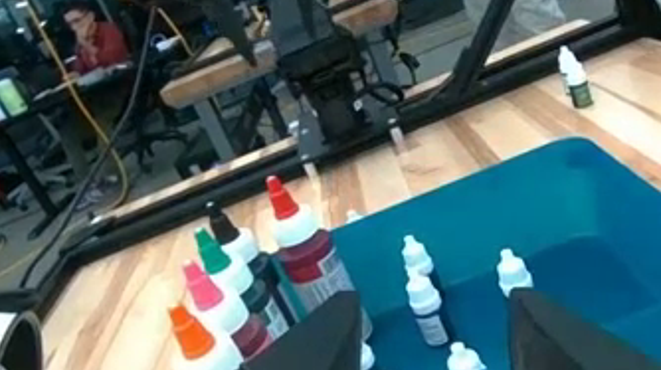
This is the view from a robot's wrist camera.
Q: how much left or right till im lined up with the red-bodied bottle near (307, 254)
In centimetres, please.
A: From here, 5.5 cm left.
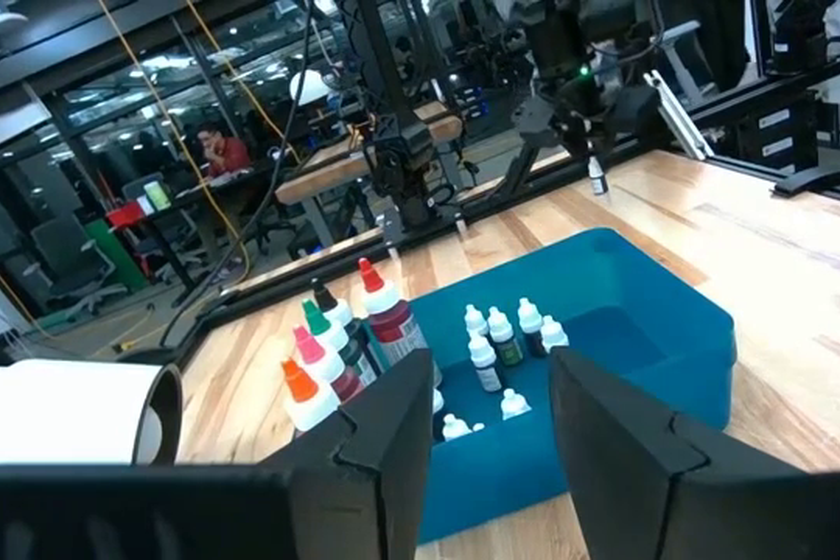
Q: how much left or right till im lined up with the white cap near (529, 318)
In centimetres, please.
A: From here, 5.2 cm right.
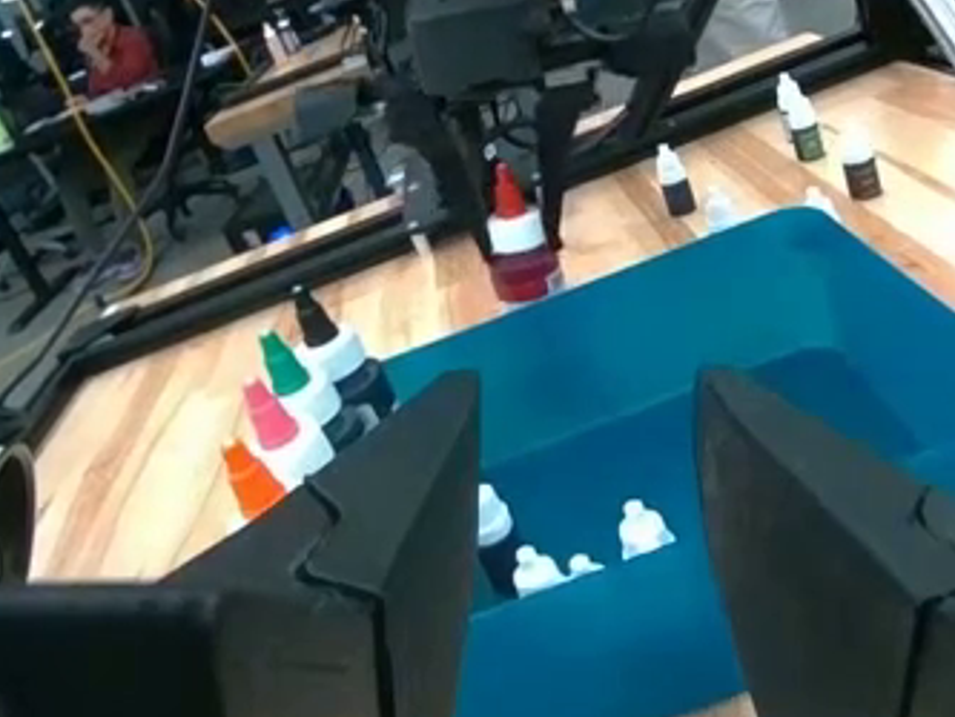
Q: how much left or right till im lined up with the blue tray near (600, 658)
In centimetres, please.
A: From here, 1.6 cm right.
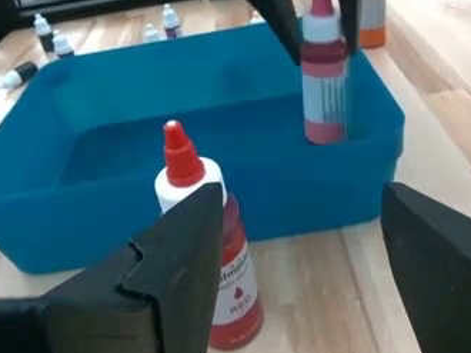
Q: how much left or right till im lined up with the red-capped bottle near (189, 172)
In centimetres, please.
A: From here, 3.5 cm left.
